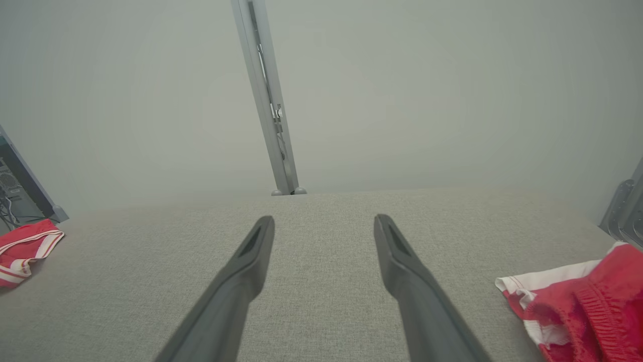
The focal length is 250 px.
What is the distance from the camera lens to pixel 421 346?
0.061 meters

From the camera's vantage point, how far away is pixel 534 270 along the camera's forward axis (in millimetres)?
268

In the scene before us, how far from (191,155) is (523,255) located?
2.773 feet

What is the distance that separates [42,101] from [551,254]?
1312mm

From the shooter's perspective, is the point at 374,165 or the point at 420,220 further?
the point at 374,165

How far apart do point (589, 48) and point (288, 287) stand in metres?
0.800

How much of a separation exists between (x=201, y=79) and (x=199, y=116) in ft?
0.342

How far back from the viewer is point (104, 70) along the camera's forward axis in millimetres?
680

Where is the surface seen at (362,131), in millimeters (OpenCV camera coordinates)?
(118, -192, 687)

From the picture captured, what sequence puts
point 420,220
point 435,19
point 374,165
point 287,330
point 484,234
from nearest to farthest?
point 287,330 → point 484,234 → point 420,220 → point 435,19 → point 374,165

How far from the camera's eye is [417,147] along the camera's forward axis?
2.249 feet

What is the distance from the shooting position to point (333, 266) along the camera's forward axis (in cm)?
30.2

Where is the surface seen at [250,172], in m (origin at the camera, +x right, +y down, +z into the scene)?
(-0.224, -0.092, 0.790)

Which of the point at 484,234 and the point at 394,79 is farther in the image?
the point at 394,79

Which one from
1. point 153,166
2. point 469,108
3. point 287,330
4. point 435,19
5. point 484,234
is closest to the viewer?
point 287,330

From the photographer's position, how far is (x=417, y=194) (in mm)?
449

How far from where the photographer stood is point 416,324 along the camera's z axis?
0.065m

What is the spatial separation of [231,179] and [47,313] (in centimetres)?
56.4

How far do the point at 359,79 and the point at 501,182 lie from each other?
495 mm

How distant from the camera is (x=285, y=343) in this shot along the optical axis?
0.753ft

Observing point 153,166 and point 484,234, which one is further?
point 153,166

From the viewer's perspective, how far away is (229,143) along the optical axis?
750mm

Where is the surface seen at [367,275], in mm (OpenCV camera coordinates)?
(54, 86, 286)
